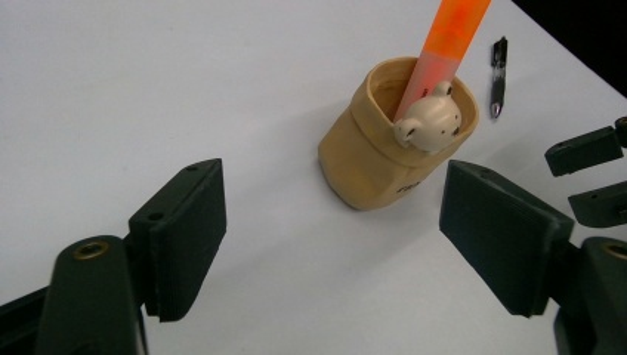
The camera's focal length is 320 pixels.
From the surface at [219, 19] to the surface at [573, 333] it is 319 mm.
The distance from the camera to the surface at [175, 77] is 248 mm.
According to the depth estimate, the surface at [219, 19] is 292 mm from the camera.
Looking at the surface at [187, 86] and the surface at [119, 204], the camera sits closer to the surface at [119, 204].
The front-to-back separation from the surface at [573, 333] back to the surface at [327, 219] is 156 mm.
